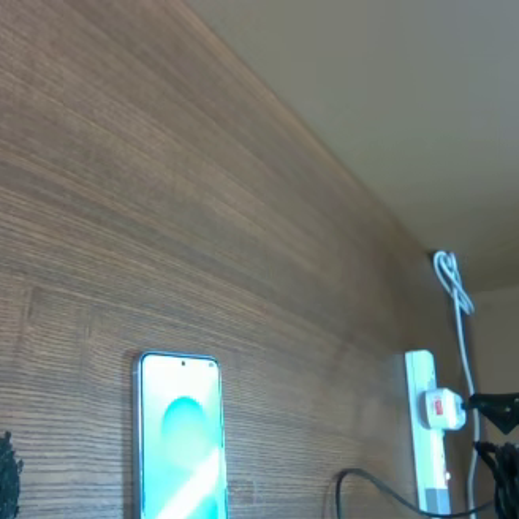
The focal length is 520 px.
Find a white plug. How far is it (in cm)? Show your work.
Location: (443, 402)
Opposite edges: (444, 388), (444, 429)
Size in pixels = 429 - 388 = 41 px
Real size ≈ 5.0 cm
Distance from the camera = focal length * real size / size in pixels = 520 * 5.0 / 41 = 63.4 cm
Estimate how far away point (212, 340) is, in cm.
36.2
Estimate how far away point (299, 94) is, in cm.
53.4
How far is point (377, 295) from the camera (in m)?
0.65
